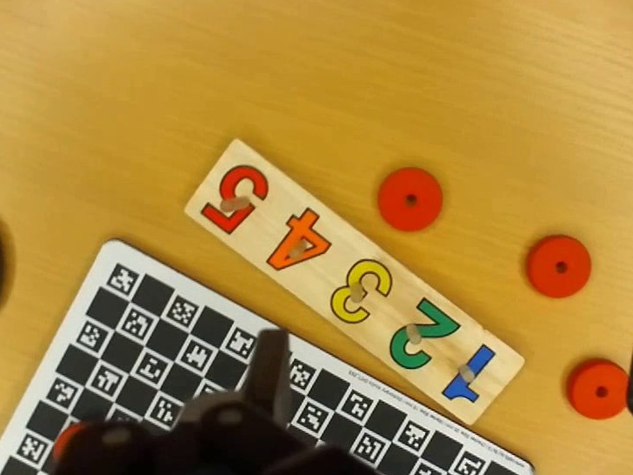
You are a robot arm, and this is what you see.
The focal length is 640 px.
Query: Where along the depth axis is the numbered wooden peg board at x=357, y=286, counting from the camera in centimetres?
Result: Approximately 38 cm.
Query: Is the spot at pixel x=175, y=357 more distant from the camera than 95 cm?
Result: No.
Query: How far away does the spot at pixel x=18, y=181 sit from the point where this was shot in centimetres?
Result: Approximately 39 cm.
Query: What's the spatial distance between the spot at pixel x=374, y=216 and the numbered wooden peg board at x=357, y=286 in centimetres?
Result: Approximately 4 cm.
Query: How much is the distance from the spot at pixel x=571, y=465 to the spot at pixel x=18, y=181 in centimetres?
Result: Approximately 38 cm.
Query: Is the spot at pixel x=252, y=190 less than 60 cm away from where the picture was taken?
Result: Yes.
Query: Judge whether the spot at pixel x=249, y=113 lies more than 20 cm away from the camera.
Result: Yes.
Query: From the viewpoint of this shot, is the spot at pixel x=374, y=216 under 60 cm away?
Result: Yes.
